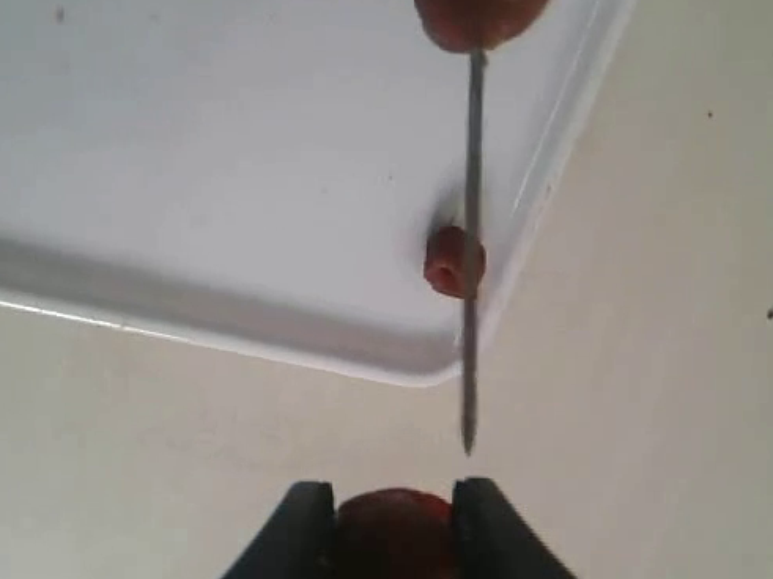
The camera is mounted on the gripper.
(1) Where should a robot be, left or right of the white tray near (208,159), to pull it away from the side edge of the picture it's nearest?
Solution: Right
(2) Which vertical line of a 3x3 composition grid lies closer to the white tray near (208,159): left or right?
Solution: Left
